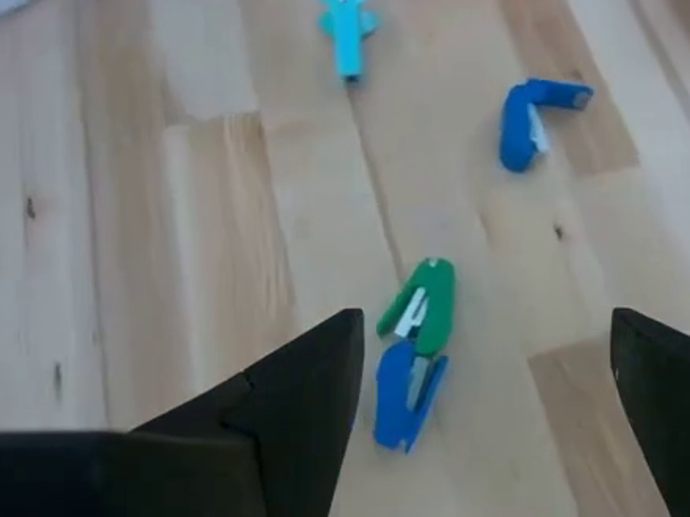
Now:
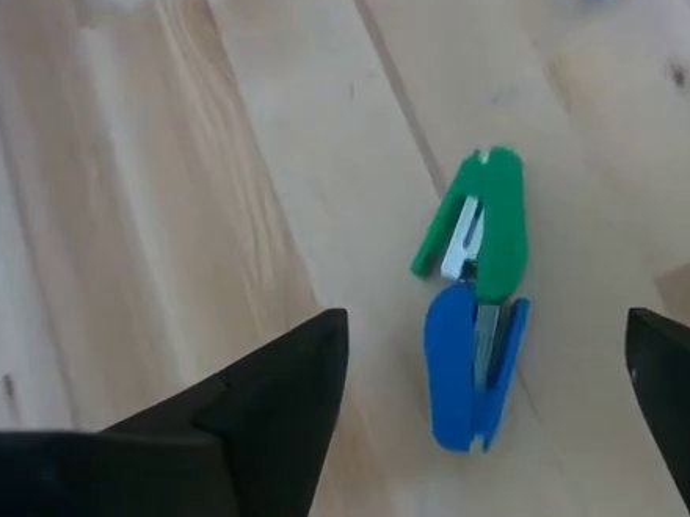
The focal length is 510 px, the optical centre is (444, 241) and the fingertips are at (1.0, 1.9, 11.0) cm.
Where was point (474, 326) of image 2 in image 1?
[411, 369]
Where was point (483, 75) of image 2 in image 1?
[439, 211]
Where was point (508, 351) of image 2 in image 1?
[430, 390]
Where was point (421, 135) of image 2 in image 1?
[392, 241]
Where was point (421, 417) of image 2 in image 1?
[363, 425]
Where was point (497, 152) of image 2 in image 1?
[442, 261]
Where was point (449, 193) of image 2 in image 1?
[407, 283]
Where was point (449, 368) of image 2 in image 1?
[390, 395]
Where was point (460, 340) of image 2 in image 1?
[400, 377]
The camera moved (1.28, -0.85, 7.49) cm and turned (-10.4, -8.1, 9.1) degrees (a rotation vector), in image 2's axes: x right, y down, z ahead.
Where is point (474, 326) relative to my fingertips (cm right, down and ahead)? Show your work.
Match in image 1: (411, 369)
Lens distortion: small
Without the rotation = (411, 369) rotated by (10.4, 8.1, -9.1) degrees = (496, 272)
Disparity in y = 272 - 326 = -54 px
Pixels from centre = 272 - 241 = 31 px
Depth = (focal length * move down - pixels from centre * move ahead) / disparity = (510 * (-0.85) - 31 * 7.49) / (-54) = (-433.5 - 232.19) / (-54) = -665.69 / (-54) = 12.3 cm
Right of the camera = (x - centre x) * depth / focal length = (474 - 444) * 12.3 / 510 = 0.7 cm
Down from the camera = (y - centre y) * depth / focal length = (326 - 241) * 12.3 / 510 = 2.0 cm
Offset = (right, down, depth) - fingertips = (0.7, 2.0, 12.3) - (1.0, 1.9, 11.0) = (-0.3, 0.1, 1.3) cm
Between the fingers? maybe
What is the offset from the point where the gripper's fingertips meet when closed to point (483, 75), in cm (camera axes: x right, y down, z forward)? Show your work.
Match in image 1: (439, 211)
Lens distortion: small
Without the rotation = (439, 211) rotated by (10.4, 8.1, -9.1) degrees = (500, 111)
Disparity in y = 111 - 75 = 36 px
Pixels from centre = 111 - 241 = -130 px
Depth = (focal length * move down - pixels from centre * move ahead) / disparity = (510 * (-0.85) - (-130) * 7.49) / 36 = (-433.5 - (-973.7)) / 36 = 540.2 / 36 = 15.0 cm
Right of the camera = (x - centre x) * depth / focal length = (483 - 444) * 15.0 / 510 = 1.1 cm
Down from the camera = (y - centre y) * depth / focal length = (75 - 241) * 15.0 / 510 = -4.9 cm
Offset = (right, down, depth) - fingertips = (1.1, -4.9, 15.0) - (1.0, 1.9, 11.0) = (0.1, -6.8, 4.0) cm
Between the fingers? no
